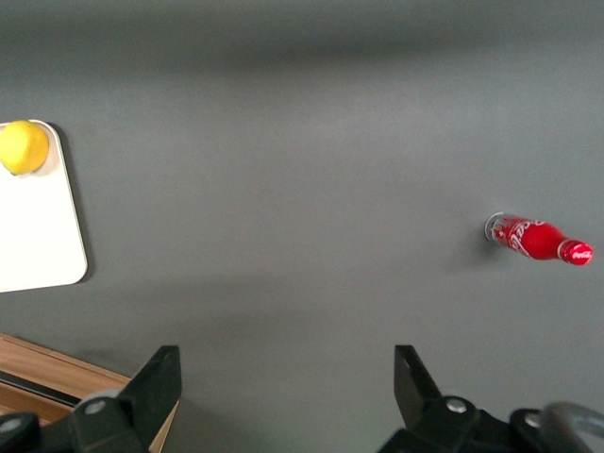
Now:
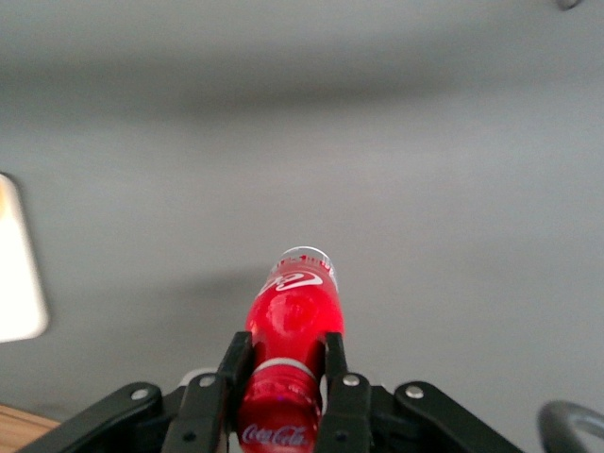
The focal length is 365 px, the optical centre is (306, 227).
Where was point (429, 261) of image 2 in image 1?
[460, 216]
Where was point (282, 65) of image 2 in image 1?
[319, 15]
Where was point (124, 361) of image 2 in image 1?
[158, 308]
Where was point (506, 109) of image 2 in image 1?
[543, 62]
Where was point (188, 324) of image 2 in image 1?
[220, 273]
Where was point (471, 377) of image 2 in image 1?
[497, 333]
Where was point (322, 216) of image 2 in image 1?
[354, 168]
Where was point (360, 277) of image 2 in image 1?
[390, 230]
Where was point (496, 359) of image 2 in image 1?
[523, 316]
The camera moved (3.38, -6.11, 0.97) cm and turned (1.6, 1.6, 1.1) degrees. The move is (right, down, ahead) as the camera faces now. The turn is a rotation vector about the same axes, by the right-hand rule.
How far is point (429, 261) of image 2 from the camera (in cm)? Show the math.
In image 1: (460, 216)
Lens distortion: small
With the camera's turn undone = (460, 216) rotated by (-1.6, -1.6, -1.1) degrees = (448, 223)
Disparity in y = 223 − 261 = -38 px
Pixels from centre = 223 − 227 = -4 px
Depth = (focal length × move down − pixels from centre × move ahead) ÷ disparity = (365 × (-6.11) − (-4) × 0.97) ÷ (-38) = (-2230.15 − (-3.88)) ÷ (-38) = -2226.27 ÷ (-38) = 58.6 cm
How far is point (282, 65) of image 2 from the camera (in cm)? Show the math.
In image 1: (319, 15)
Lens distortion: small
With the camera's turn undone = (319, 15) rotated by (-1.6, -1.6, -1.1) degrees = (305, 28)
Disparity in y = 28 − 65 = -37 px
Pixels from centre = 28 − 227 = -199 px
Depth = (focal length × move down − pixels from centre × move ahead) ÷ disparity = (365 × (-6.11) − (-199) × 0.97) ÷ (-37) = (-2230.15 − (-193.03)) ÷ (-37) = -2037.12 ÷ (-37) = 55.1 cm
